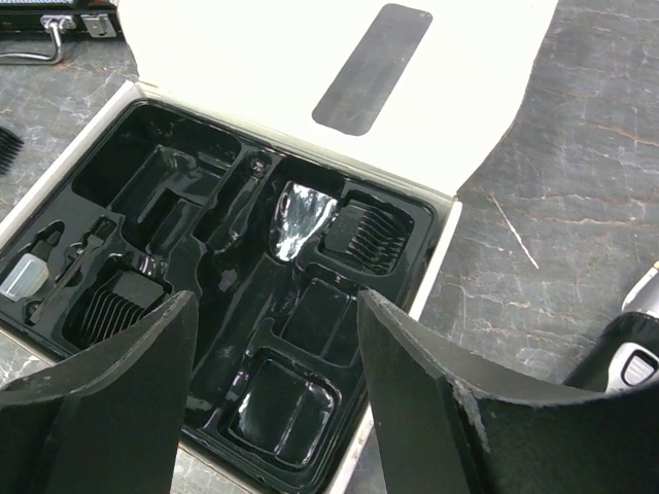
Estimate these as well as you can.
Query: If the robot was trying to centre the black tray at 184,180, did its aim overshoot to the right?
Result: Yes
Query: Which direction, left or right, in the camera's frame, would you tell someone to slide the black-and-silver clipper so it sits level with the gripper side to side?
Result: Left
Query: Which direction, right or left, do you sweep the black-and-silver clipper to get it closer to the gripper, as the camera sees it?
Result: Left
